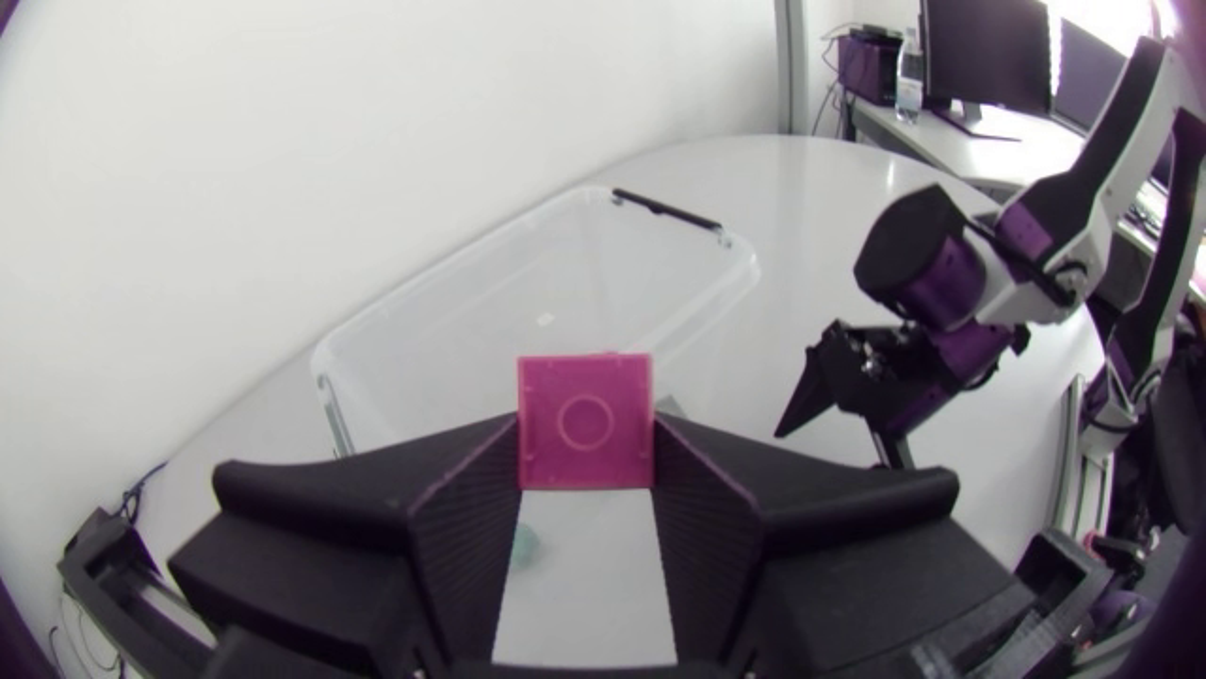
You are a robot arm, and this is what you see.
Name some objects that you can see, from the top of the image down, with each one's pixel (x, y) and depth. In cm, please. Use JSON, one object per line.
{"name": "clear plastic bottle", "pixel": [911, 65], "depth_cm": 75.2}
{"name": "clear plastic container", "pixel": [588, 268], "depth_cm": 40.0}
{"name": "teal round object", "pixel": [526, 546], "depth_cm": 30.9}

